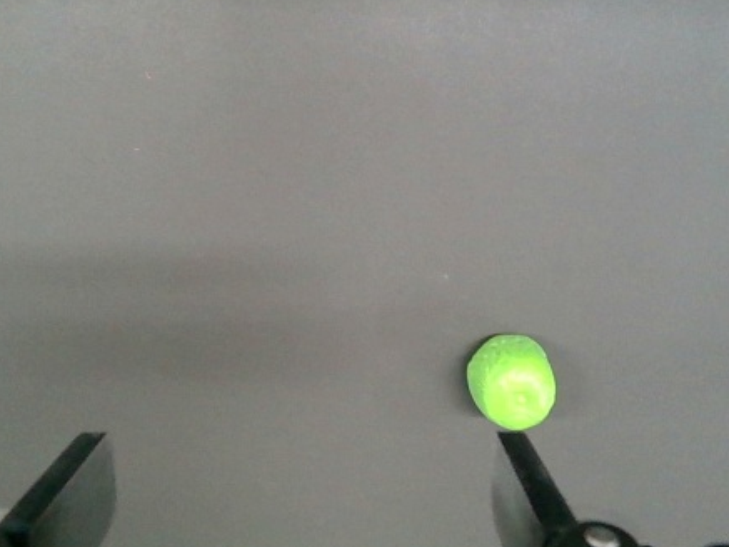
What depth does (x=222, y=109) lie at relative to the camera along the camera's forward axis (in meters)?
0.54

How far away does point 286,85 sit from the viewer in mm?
532

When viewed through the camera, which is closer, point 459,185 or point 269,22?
point 269,22

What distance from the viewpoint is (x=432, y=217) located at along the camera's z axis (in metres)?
0.57

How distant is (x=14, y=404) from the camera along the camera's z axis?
1.990 feet

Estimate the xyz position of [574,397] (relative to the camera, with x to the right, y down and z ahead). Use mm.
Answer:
(195, 114, 618)

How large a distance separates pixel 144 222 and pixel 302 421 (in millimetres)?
236

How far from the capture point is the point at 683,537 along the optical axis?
662 millimetres

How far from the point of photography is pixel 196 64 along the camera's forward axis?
525 millimetres

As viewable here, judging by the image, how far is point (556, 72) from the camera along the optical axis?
0.54m

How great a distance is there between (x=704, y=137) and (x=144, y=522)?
0.63 m

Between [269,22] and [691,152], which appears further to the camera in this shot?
[691,152]

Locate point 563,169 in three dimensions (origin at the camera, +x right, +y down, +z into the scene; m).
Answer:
(0.170, -0.090, 0.558)

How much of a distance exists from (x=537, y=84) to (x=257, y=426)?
0.40 m

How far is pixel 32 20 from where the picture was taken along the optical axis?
51.1cm

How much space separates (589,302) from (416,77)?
254mm

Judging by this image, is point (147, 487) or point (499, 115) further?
point (147, 487)

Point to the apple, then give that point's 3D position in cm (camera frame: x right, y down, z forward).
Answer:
[511, 381], at (11.9, 8.7, 53.9)
